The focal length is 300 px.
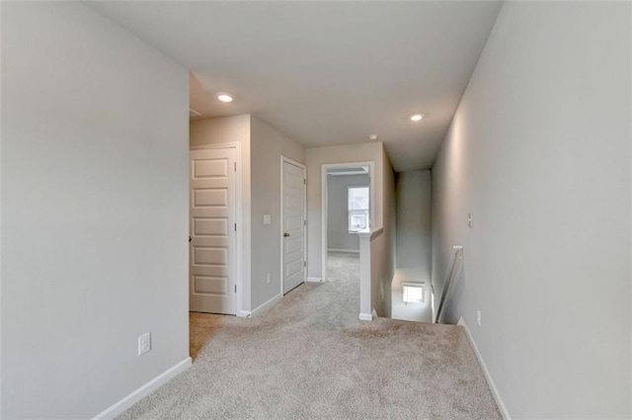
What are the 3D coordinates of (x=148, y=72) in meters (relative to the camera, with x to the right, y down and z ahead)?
(-1.10, -0.90, 1.95)

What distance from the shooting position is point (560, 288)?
1058mm

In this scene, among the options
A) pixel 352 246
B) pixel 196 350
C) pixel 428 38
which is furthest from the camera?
pixel 352 246

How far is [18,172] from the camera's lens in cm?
130

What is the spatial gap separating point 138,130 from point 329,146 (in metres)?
3.34

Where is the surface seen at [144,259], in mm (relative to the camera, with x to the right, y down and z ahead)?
(-1101, 317, 1905)

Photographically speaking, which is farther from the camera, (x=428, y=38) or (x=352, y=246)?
(x=352, y=246)

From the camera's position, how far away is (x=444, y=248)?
14.9 feet

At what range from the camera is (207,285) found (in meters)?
3.45

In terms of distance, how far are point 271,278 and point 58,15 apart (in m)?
3.00

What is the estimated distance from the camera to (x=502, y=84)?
1.68 meters

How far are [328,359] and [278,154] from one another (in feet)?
8.66

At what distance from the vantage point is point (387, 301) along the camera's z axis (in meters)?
5.37

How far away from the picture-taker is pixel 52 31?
4.73ft

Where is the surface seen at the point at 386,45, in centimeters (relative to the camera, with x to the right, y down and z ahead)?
(47, -109, 198)

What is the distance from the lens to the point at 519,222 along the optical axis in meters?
1.43

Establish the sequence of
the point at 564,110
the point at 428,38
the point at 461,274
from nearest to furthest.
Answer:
the point at 564,110, the point at 428,38, the point at 461,274

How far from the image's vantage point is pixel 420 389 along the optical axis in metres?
1.91

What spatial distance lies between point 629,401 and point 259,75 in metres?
2.60

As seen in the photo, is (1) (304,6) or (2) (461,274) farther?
(2) (461,274)

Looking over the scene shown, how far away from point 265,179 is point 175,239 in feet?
5.48

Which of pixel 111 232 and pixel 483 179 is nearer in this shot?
pixel 111 232

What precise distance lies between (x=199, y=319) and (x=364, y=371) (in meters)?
1.95
